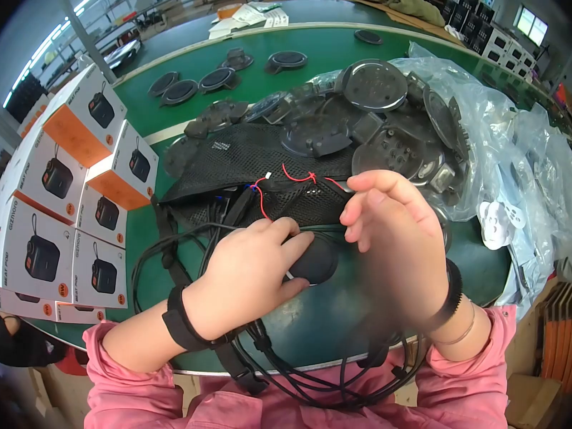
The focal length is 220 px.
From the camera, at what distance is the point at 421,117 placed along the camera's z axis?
259mm

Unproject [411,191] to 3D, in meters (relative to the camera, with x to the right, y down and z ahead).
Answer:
(0.095, -0.018, 0.147)

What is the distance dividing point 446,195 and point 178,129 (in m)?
0.477

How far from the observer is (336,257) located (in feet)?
0.847

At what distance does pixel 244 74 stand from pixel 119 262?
48.0 centimetres

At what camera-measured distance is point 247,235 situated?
197 millimetres

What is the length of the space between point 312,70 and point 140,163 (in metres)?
0.494

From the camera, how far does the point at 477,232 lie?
0.256m

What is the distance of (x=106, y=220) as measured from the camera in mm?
255

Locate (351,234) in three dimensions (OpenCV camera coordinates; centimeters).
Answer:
(5.4, 1.7, 17.7)

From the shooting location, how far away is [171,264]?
26.4 centimetres

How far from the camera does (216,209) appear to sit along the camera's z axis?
28.6 centimetres

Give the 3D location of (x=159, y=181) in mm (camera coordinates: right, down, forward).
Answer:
(-216, -58, 328)

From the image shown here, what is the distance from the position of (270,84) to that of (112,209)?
0.467 m

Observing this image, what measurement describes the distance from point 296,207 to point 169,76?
532 mm

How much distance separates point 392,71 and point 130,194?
0.429 m

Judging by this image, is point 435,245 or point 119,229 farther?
point 119,229

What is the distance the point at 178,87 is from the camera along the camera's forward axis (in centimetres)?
41.1

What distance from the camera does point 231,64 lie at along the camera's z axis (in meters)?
0.448
